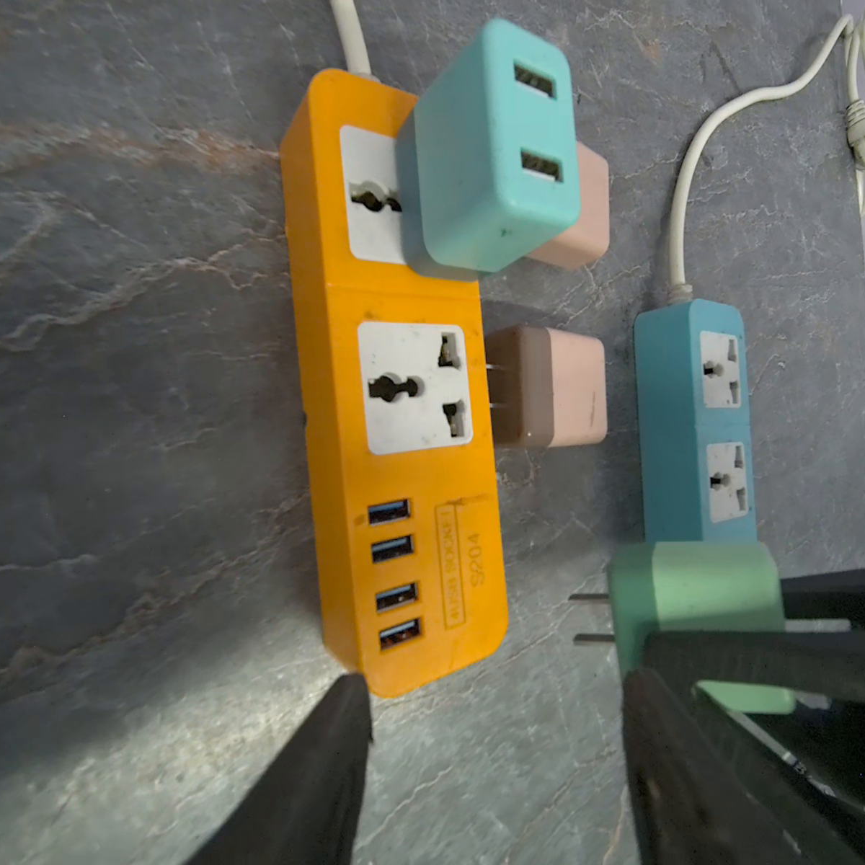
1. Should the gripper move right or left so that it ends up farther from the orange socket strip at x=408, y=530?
right
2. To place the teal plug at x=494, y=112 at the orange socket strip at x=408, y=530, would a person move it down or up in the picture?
down
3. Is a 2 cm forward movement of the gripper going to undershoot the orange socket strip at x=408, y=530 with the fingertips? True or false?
true
